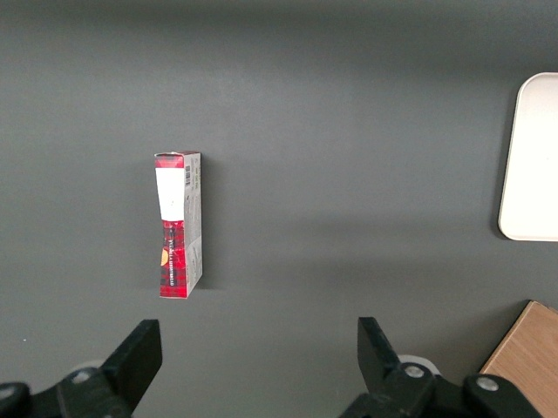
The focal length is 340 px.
lens-to-point (x=71, y=318) distance:
0.566 m
more distant: point (x=427, y=237) or point (x=414, y=404):
Point (x=427, y=237)
distance point (x=491, y=227) to point (x=187, y=320):
0.525 m
